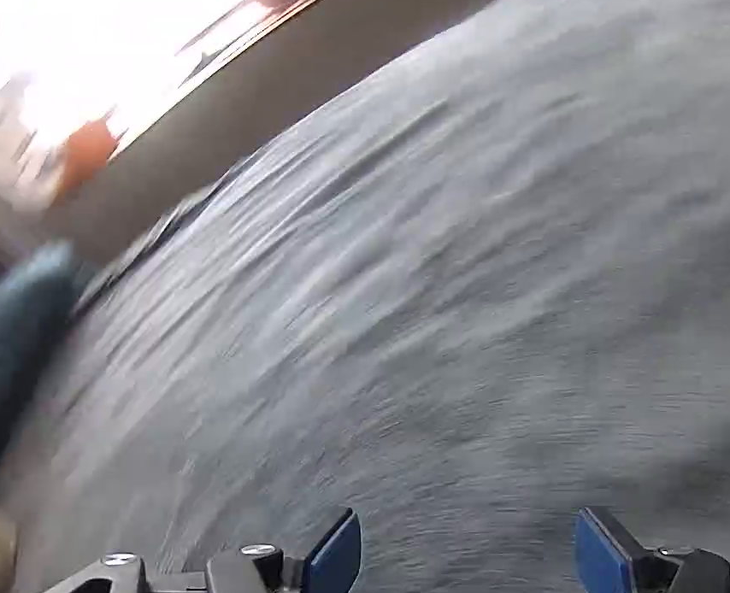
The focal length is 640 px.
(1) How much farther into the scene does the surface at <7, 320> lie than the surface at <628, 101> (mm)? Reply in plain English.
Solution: Relative to the camera, the surface at <7, 320> is deeper than the surface at <628, 101> by 539 millimetres.
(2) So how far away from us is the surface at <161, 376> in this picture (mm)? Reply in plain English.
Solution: Measured from the camera, the surface at <161, 376> is 654 millimetres away.
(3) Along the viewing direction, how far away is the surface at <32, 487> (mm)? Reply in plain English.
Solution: Measured from the camera, the surface at <32, 487> is 709 millimetres away.
